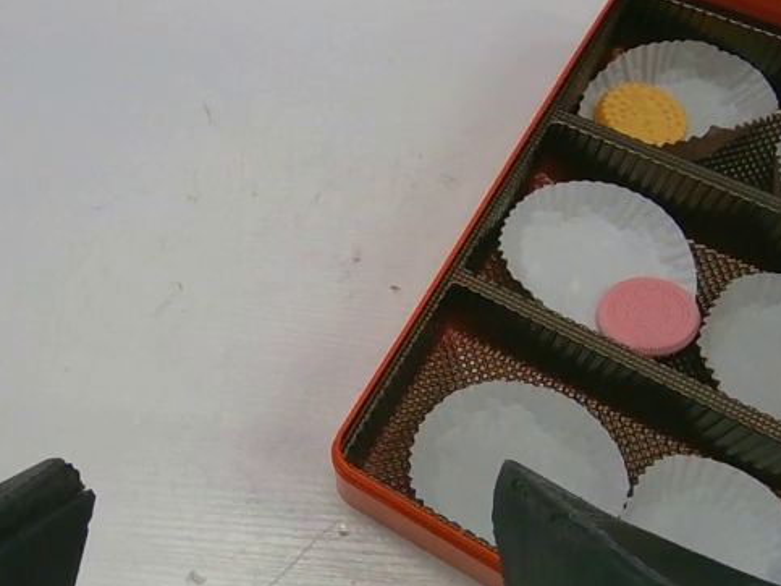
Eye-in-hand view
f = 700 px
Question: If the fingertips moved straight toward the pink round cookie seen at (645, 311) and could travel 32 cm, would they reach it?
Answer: yes

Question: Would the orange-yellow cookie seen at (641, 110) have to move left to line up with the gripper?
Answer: yes

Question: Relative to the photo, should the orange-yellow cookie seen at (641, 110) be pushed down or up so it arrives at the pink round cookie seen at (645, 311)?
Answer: down

